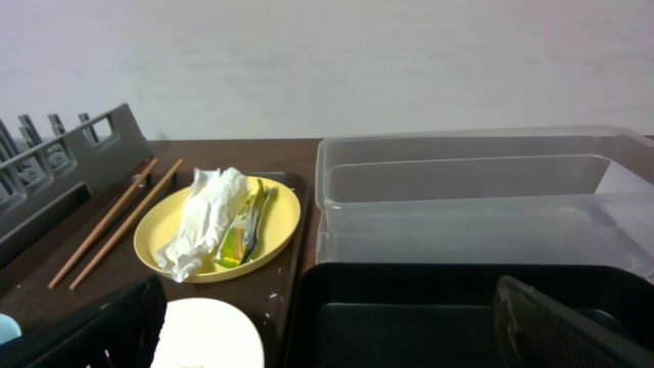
pixel 192,261 distance to camera:
31.8 cm
viewer distance to pixel 367,182:
38.0 cm
viewer distance to pixel 49,288:
32.3 cm
